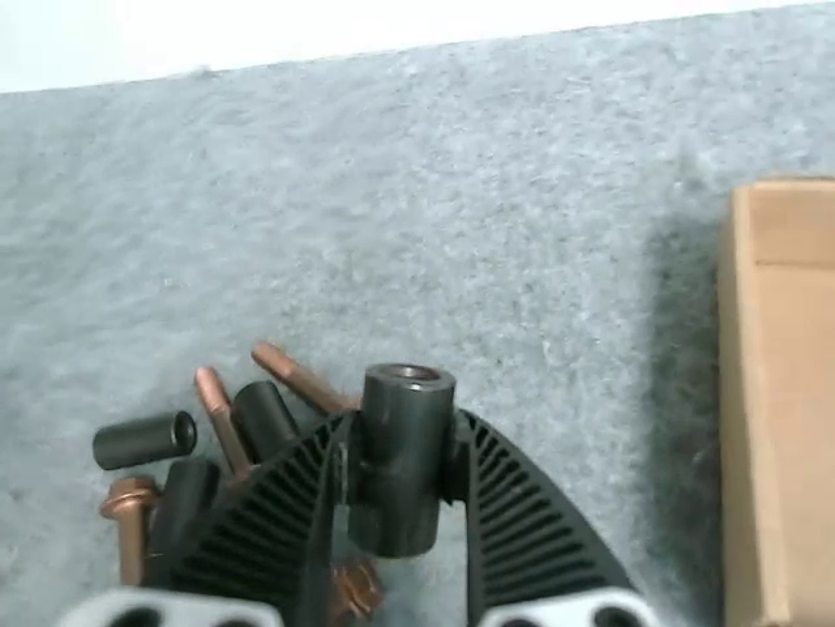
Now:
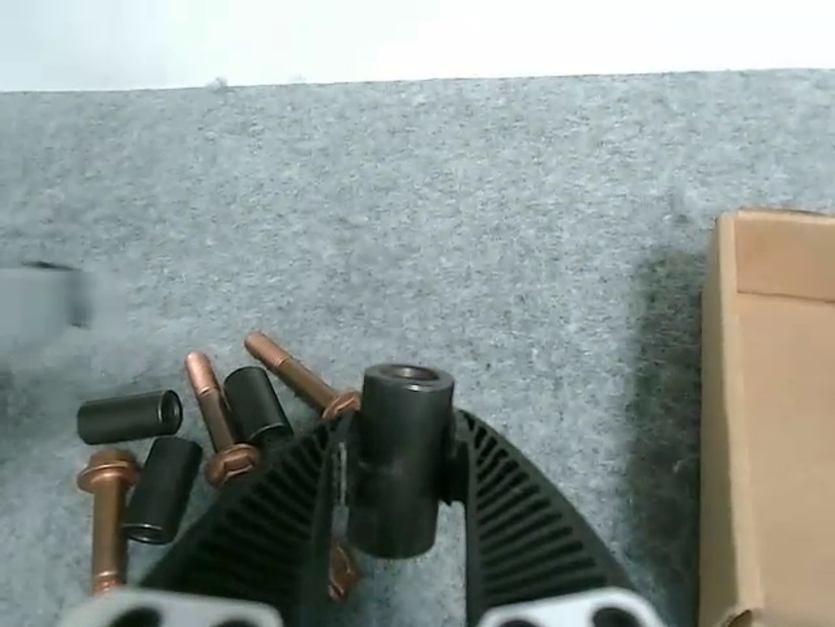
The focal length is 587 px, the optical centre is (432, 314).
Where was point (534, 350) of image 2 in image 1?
[545, 343]
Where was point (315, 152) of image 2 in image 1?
[307, 138]
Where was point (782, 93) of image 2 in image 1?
[796, 32]
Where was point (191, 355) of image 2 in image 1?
[199, 371]
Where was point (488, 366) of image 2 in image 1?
[499, 362]
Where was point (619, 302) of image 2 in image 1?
[631, 283]
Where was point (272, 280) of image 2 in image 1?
[273, 283]
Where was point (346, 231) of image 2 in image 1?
[345, 224]
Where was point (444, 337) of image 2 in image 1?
[452, 334]
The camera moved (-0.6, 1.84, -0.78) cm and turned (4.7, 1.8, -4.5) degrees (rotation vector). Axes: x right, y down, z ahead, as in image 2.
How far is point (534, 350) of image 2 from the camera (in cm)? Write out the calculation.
In image 1: (545, 343)
Lens distortion: small
Corrected for the turn = (545, 343) rotated by (-4.7, -1.8, 4.5) degrees = (522, 399)
Shift in y = 399 - 350 = 49 px
Pixels from centre = 399 - 314 = 85 px
Depth = (focal length × move down - pixels from centre × move ahead) / shift = (587 × 1.84 - 85 × (-0.78)) / 49 = (1080.08 - (-66.3)) / 49 = 1146.38 / 49 = 23.4 cm
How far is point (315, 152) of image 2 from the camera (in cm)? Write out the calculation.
In image 1: (307, 138)
Lens distortion: small
Corrected for the turn = (307, 138) rotated by (-4.7, -1.8, 4.5) degrees = (303, 179)
Shift in y = 179 - 152 = 27 px
Pixels from centre = 179 - 314 = -135 px
Depth = (focal length × move down - pixels from centre × move ahead) / shift = (587 × 1.84 - (-135) × (-0.78)) / 27 = (1080.08 - 105.3) / 27 = 974.78 / 27 = 36.1 cm
